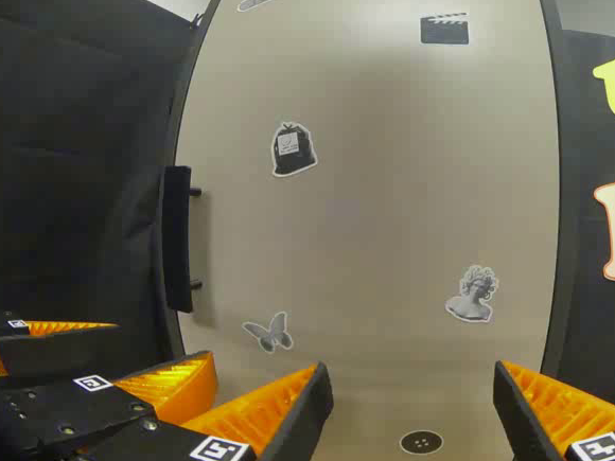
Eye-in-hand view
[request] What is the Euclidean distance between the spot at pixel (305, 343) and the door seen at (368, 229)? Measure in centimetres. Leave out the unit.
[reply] 13.4
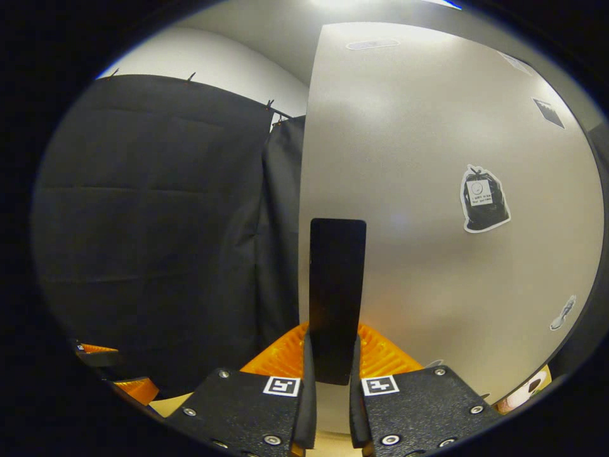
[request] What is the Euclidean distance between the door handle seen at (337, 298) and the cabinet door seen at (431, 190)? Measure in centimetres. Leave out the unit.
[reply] 10.4
